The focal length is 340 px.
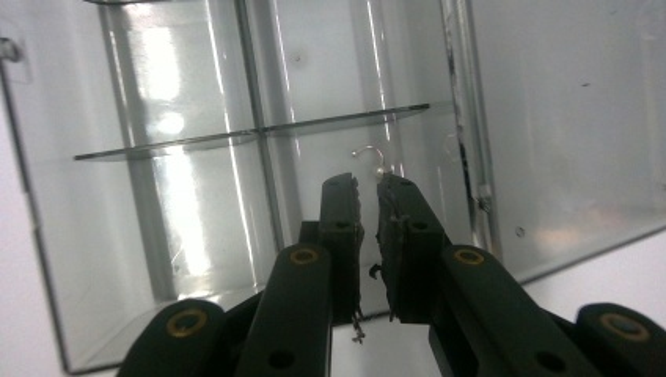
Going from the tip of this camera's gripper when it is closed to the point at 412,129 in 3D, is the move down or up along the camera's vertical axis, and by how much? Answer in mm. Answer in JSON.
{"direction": "up", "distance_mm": 33}

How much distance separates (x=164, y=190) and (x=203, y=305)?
87 mm

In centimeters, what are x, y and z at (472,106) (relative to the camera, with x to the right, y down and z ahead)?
(5.6, -3.3, 13.6)

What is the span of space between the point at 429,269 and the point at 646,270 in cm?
14.8

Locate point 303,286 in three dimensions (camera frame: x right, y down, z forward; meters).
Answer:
(-0.005, 0.018, 0.063)

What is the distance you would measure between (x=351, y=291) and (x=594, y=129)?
141 mm

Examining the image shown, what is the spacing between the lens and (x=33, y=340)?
13.6 centimetres

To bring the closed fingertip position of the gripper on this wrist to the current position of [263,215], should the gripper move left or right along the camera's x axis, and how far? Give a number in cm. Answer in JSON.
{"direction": "left", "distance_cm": 3.7}

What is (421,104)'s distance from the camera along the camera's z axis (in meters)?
0.14

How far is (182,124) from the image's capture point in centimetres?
13.3

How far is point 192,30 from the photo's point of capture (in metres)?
0.13

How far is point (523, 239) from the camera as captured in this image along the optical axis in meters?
0.15

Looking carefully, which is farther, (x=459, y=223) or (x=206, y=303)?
(x=459, y=223)

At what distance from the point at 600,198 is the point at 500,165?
0.165ft

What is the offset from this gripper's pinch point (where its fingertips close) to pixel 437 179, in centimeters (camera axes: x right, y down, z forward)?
(3.5, -1.2, 3.0)

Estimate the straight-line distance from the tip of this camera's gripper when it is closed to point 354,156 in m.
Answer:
0.03

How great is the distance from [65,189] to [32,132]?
2.4 cm

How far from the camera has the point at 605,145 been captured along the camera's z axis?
0.15m

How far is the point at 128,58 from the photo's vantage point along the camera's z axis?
0.13 metres

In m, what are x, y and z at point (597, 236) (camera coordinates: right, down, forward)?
(0.120, 0.021, 0.152)

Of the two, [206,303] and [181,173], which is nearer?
[206,303]

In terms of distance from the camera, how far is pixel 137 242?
13.6 centimetres

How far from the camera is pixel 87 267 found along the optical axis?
0.14m

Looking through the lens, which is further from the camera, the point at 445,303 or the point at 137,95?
the point at 137,95

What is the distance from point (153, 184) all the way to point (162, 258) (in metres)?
0.03
